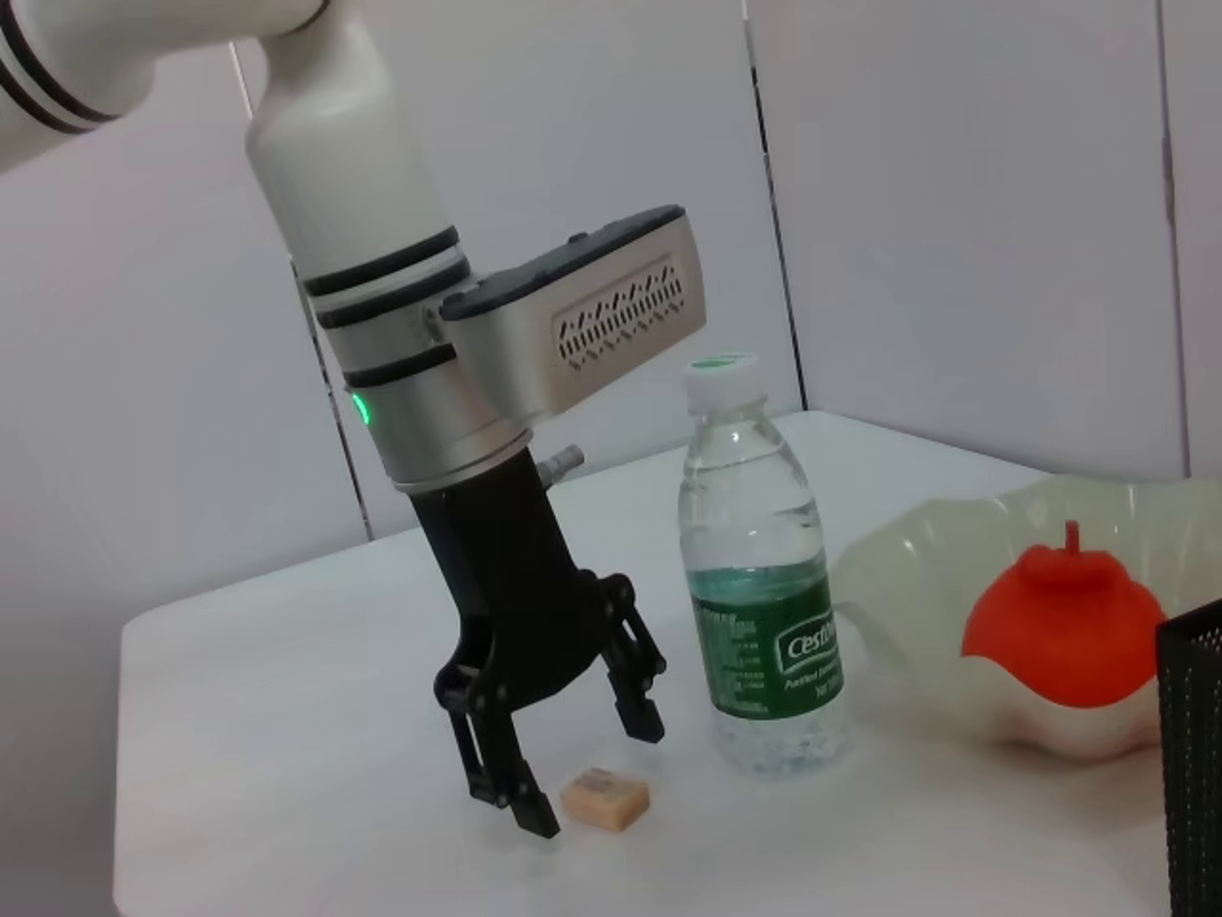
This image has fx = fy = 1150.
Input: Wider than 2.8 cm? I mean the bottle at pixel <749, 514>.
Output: yes
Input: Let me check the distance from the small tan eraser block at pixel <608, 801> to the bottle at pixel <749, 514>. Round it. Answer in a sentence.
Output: distance from the small tan eraser block at pixel <608, 801> to the bottle at pixel <749, 514> is roughly 13 cm
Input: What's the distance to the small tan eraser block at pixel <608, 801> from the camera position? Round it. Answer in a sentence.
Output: The camera sees the small tan eraser block at pixel <608, 801> at a depth of 48 cm.
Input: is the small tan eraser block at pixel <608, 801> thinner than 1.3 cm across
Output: no
